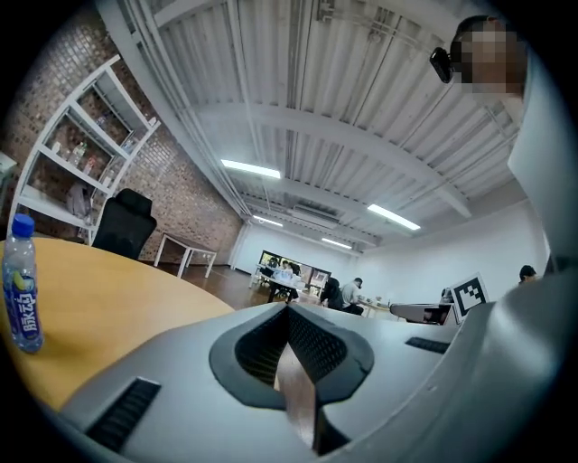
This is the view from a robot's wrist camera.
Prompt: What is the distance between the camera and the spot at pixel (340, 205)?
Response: 292.9 centimetres

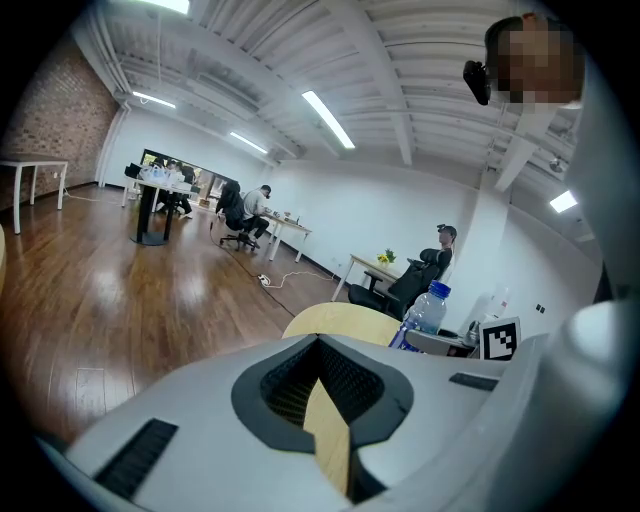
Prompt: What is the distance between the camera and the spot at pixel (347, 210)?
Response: 302.3 centimetres

